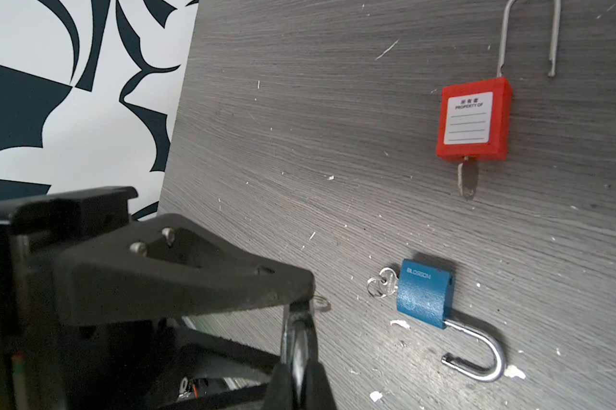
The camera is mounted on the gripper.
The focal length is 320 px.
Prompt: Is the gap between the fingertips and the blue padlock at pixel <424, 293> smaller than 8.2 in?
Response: Yes

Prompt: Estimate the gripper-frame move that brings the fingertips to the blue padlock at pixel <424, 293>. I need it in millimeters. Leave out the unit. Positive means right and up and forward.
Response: 90, -71, 109

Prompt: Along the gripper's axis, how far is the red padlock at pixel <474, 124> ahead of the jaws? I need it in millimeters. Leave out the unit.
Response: 141

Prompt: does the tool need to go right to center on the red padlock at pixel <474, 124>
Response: Yes

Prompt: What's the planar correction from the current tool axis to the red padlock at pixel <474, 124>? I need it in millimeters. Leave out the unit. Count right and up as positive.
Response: 115, 33

